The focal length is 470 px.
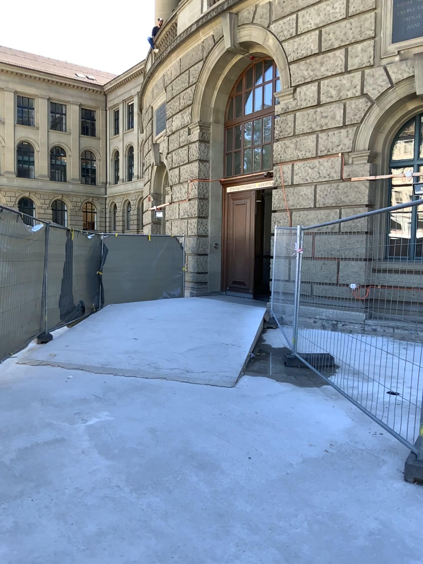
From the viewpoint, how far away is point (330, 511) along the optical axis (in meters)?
2.75

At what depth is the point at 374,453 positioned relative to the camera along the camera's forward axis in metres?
3.59

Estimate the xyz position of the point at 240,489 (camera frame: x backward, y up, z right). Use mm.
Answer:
(-2955, -1315, 175)

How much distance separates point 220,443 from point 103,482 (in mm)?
1028

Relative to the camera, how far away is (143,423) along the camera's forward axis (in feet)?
13.3

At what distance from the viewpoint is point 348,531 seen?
2570 mm

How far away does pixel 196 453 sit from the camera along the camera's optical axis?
136 inches

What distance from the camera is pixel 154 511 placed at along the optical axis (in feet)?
8.77

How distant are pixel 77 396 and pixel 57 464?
1536 mm

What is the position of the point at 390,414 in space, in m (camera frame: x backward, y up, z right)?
(-3.85, -1.10, 1.46)

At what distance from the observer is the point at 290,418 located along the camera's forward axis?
4293 millimetres

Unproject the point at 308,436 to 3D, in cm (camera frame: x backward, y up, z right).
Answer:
(-388, -129, 80)

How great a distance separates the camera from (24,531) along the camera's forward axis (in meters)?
2.47

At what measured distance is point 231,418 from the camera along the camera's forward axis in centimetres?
425
